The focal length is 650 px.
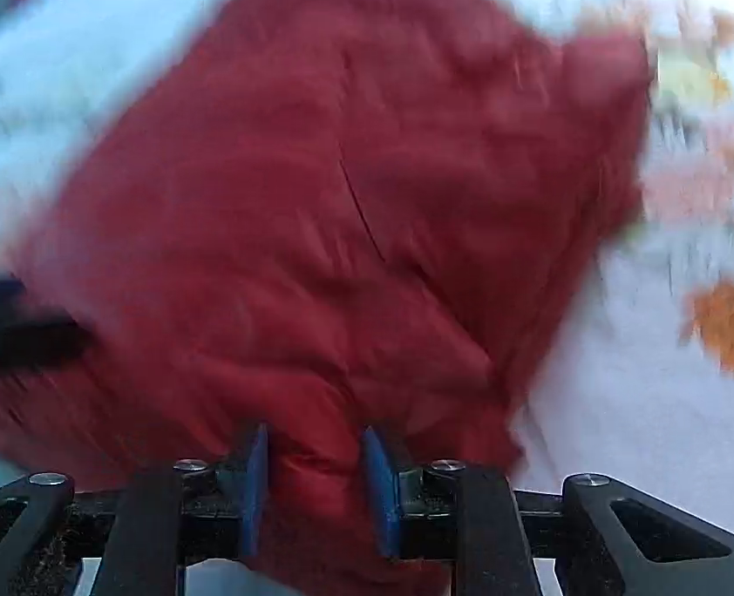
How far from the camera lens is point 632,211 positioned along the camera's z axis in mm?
241

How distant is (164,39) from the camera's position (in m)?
0.428

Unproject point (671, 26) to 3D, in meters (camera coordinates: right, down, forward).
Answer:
(0.183, -0.158, 0.332)

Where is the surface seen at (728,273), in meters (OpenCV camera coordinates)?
(0.131, -0.008, 0.211)

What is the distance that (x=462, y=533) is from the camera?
79mm

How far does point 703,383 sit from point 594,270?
2.36 inches

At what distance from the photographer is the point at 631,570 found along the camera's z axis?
66mm

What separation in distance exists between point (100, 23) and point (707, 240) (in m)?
0.494

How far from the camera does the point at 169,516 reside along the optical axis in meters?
0.080

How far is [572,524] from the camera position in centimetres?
8.5

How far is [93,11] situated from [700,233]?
0.531 meters

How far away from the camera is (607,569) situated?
0.230ft

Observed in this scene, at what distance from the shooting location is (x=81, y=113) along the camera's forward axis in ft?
1.219

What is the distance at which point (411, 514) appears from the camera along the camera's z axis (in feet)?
0.308

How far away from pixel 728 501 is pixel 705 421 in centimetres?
2.7

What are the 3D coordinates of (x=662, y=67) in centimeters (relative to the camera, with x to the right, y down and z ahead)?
(15.8, -12.0, 30.5)
